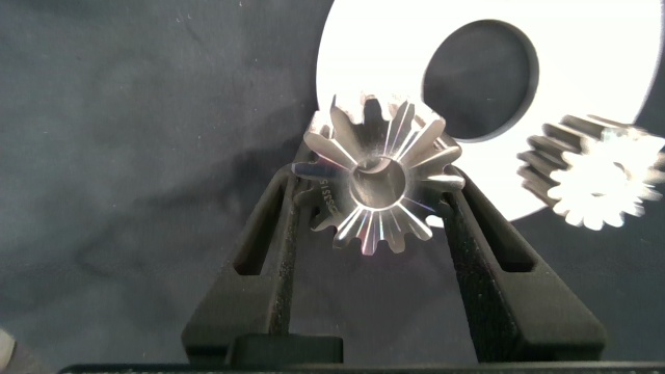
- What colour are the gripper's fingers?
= The gripper's fingers are black.
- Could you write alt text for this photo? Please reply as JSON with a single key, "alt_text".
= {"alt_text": "A robot gripper holds a metal bevel gear above a dark surface, with a round white plate with a hole in it and another gear nearby."}
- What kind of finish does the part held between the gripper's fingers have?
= It has a shiny, reflective metallic finish that catches bright streaks of light.
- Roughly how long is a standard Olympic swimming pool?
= 50 metres
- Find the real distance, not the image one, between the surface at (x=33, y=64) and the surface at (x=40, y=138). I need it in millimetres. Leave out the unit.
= 34
